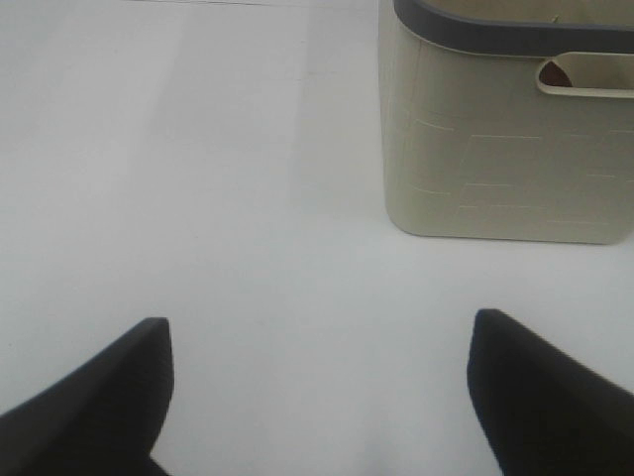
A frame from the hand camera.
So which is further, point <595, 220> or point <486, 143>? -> point <595, 220>
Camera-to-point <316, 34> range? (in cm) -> 65.0
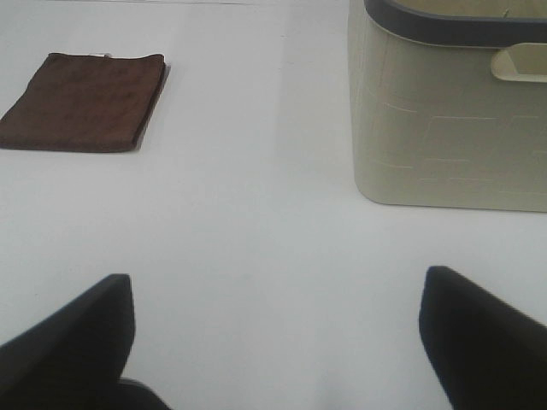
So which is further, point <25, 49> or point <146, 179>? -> point <25, 49>
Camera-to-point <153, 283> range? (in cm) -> 38.9
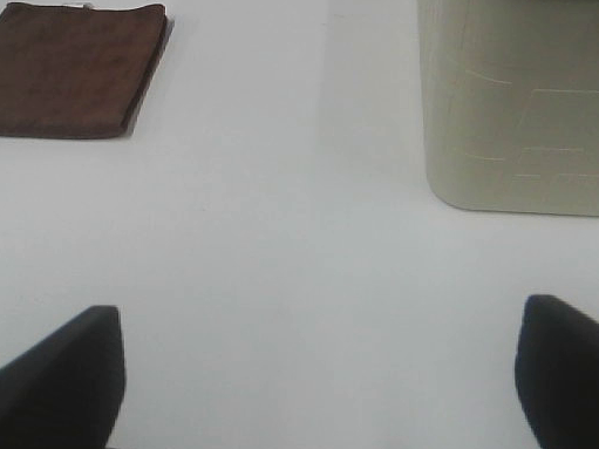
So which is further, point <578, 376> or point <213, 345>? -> point <213, 345>
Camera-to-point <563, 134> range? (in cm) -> 35.1
